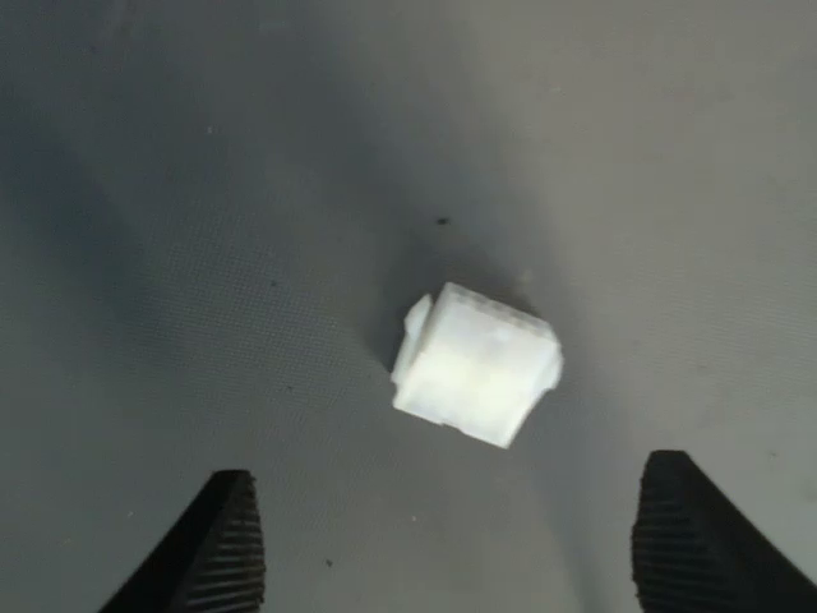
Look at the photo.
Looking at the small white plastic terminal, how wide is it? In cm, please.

3.1 centimeters

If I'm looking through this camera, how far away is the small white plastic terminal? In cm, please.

15.2 centimeters

